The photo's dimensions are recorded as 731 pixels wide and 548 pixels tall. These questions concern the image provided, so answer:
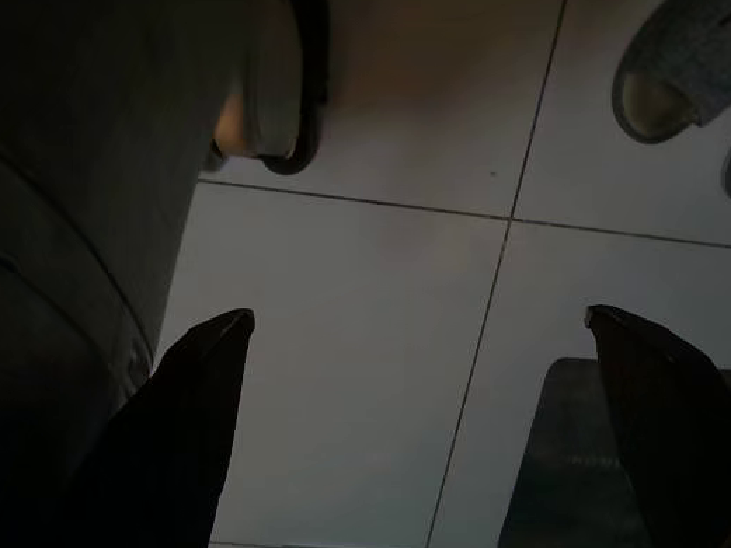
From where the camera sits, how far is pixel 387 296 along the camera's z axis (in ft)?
2.028

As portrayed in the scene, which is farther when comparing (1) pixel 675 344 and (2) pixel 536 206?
(2) pixel 536 206

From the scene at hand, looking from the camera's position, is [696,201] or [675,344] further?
[696,201]

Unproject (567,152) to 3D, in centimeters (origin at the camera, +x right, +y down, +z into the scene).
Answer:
(19.4, -11.8, 53.6)

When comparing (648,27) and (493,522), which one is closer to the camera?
(648,27)

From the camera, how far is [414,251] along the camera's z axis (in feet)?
1.954

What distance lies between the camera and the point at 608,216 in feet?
1.853

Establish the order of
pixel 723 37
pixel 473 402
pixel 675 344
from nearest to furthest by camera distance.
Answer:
pixel 675 344, pixel 723 37, pixel 473 402

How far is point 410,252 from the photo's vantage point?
0.596 meters

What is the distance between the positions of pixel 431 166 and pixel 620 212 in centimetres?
19.7

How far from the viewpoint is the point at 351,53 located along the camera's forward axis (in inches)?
19.74

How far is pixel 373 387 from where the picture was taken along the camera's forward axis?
0.669 metres

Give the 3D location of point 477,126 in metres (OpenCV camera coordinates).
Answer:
(0.106, -0.140, 0.529)

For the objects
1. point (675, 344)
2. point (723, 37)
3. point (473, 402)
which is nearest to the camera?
point (675, 344)

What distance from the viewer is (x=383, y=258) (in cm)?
59.9

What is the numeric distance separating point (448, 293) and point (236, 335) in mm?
526

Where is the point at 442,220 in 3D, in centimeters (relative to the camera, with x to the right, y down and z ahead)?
(7.9, -5.5, 57.7)

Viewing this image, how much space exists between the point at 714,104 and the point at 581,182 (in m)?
0.129

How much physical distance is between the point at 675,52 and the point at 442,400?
0.432 m

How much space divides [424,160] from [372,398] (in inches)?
11.46

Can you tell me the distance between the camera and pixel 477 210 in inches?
22.44

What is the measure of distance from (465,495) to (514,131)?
46.5cm

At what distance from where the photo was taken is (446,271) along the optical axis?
1.983 feet
